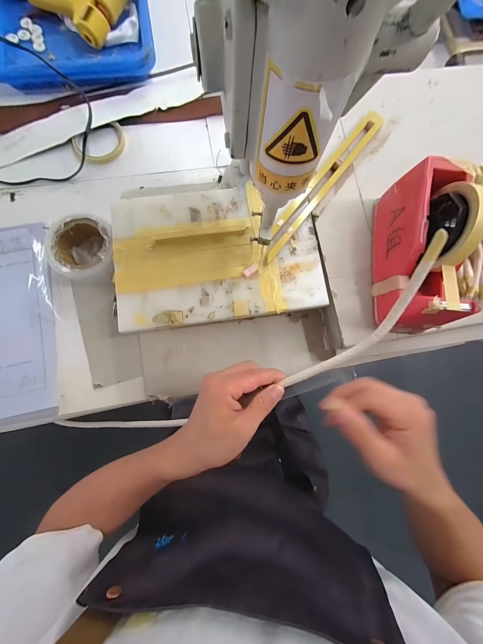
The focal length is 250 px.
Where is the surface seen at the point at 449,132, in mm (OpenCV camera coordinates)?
(351, -319, 417)

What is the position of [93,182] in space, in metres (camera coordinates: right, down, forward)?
(-0.255, -0.239, 0.424)

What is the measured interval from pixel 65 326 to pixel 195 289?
0.731 feet

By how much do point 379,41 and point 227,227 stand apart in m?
0.233

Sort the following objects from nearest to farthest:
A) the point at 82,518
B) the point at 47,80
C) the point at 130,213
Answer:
the point at 82,518 < the point at 130,213 < the point at 47,80

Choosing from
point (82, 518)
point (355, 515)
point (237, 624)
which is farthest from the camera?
point (355, 515)

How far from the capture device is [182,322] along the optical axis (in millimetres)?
346

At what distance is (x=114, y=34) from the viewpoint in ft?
1.405

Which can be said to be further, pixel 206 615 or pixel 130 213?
pixel 130 213

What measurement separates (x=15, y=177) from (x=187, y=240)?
33.5cm

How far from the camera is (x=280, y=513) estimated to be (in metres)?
0.297

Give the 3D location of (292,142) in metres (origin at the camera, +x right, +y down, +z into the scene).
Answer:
(0.035, -0.123, 0.168)

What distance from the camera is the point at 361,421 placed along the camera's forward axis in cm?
23.3

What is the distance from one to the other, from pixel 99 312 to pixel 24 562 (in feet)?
0.966

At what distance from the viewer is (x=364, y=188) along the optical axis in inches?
15.23

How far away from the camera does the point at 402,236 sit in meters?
0.310

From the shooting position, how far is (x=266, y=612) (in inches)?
7.55

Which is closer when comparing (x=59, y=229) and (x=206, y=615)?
(x=206, y=615)

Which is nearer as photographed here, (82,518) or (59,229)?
(82,518)

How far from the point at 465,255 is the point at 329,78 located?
0.799 ft

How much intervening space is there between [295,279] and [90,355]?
33.4 centimetres

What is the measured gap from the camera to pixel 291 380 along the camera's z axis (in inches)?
10.57

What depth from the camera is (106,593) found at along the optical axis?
0.201 meters
